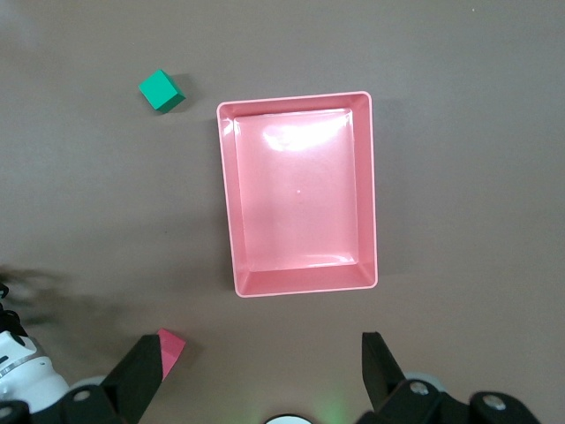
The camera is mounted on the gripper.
> Given the spot at 455,27 and the spot at 95,354, return the one closer to the camera. Answer in JSON.
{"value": "spot at 455,27"}
> Given the spot at 446,407 and the spot at 38,158, return the one closer to the camera. Answer in JSON.
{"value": "spot at 446,407"}
> How far back from the lens is the spot at 532,109, in centimeters? Answer in JSON.
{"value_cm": 61.7}
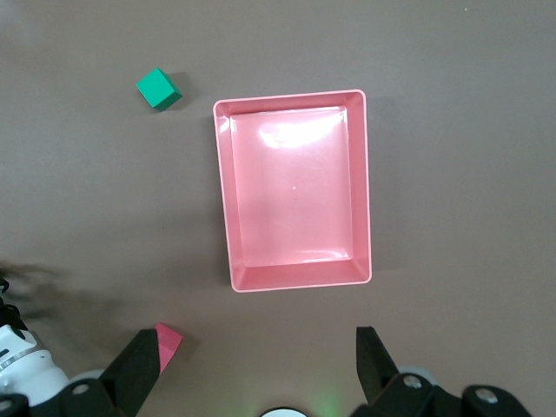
> Given the spot at 229,16 and the spot at 92,319, return the one closer to the camera. Answer in JSON.
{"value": "spot at 229,16"}
> How far back from the lens is the spot at 133,59, in centimeters? Answer in JSON.
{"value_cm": 60.8}
